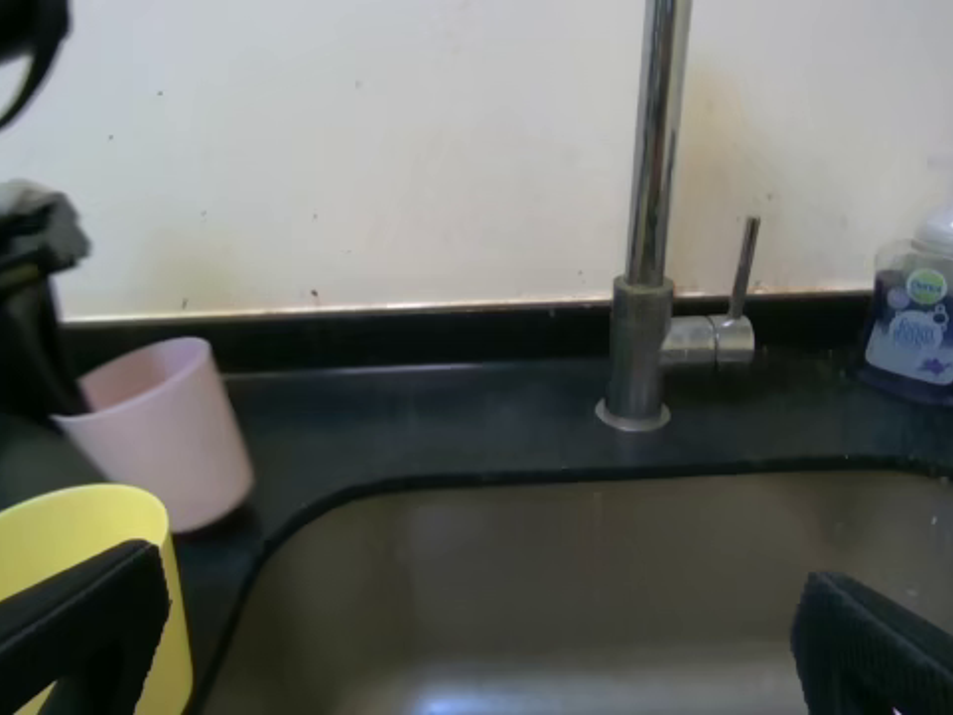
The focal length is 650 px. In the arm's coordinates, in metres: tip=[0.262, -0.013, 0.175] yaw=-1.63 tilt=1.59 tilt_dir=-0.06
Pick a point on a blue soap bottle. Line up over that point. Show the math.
Blue soap bottle: at (934, 310)
Where the gripper would land: below the picture
Gap right in the picture ≈ 0.268 m
Gap up in the picture ≈ 0.301 m
Picture right, in the arm's axes = (cos(yaw), sin(yaw)) = (cos(-1.63), sin(-1.63)) = (-0.059, -0.998)
Picture up, in the arm's axes = (-sin(yaw), cos(yaw)) = (0.998, -0.059)
Move = gap right × picture right + gap up × picture up = 0.268 × (-0.059, -0.998) + 0.301 × (0.998, -0.059) = (0.285, -0.285) m
New position = tip + move = (0.262, -0.013) + (0.285, -0.285) = (0.547, -0.298) m
Length of the move = √(0.285² + (-0.285)²) = 0.403 m
Lined up before moving (within 0.02 m)? 0.403 ≥ 0.02, so no
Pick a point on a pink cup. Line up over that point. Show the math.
Pink cup: at (157, 431)
Where the gripper would land: below the picture
Gap right in the picture ≈ -0.156 m
Gap up in the picture ≈ 0.170 m
Picture right, in the arm's axes = (cos(yaw), sin(yaw)) = (cos(-1.63), sin(-1.63)) = (-0.059, -0.998)
Picture up, in the arm's axes = (-sin(yaw), cos(yaw)) = (0.998, -0.059)
Move = gap right × picture right + gap up × picture up = -0.156 × (-0.059, -0.998) + 0.170 × (0.998, -0.059) = (0.179, 0.146) m
New position = tip + move = (0.262, -0.013) + (0.179, 0.146) = (0.441, 0.133) m
Length of the move = √(0.179² + 0.146²) = 0.231 m
Lined up before moving (within 0.02 m)? 0.231 ≥ 0.02, so no
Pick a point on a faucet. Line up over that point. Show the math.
Faucet: at (650, 219)
Where the gripper would land: below the picture
Gap right in the picture ≈ 0.086 m
Gap up in the picture ≈ 0.286 m
Picture right, in the arm's axes = (cos(yaw), sin(yaw)) = (cos(-1.63), sin(-1.63)) = (-0.059, -0.998)
Picture up, in the arm's axes = (-sin(yaw), cos(yaw)) = (0.998, -0.059)
Move = gap right × picture right + gap up × picture up = 0.086 × (-0.059, -0.998) + 0.286 × (0.998, -0.059) = (0.280, -0.103) m
New position = tip + move = (0.262, -0.013) + (0.280, -0.103) = (0.542, -0.116) m
Length of the move = √(0.280² + (-0.103)²) = 0.298 m
Lined up before moving (within 0.02 m)? 0.298 ≥ 0.02, so no
